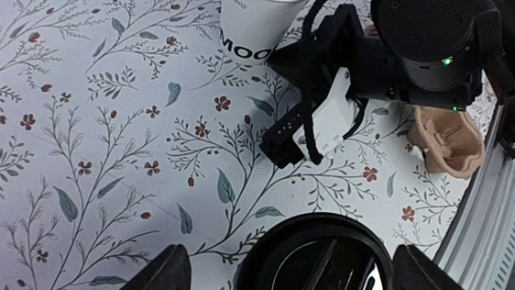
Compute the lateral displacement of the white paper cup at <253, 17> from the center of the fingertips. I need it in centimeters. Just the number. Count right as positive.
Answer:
-3.4
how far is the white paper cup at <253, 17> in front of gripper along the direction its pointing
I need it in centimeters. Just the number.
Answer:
21.2
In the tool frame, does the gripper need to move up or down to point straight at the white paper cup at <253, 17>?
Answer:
up
